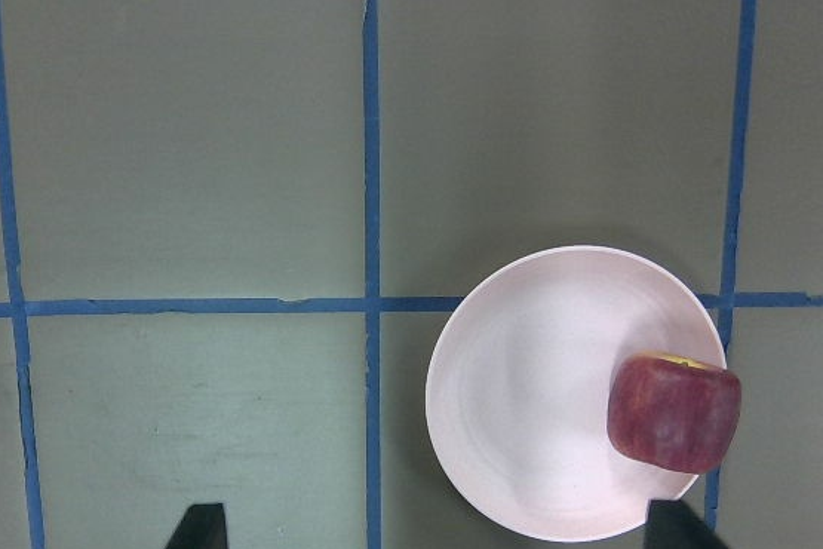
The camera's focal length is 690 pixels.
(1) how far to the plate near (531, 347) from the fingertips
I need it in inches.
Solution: Approximately 12.6 inches
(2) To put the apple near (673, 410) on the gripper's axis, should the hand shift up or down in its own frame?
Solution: Down
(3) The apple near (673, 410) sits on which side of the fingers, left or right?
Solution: Right
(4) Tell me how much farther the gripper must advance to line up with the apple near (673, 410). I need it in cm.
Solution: Approximately 24.2 centimeters
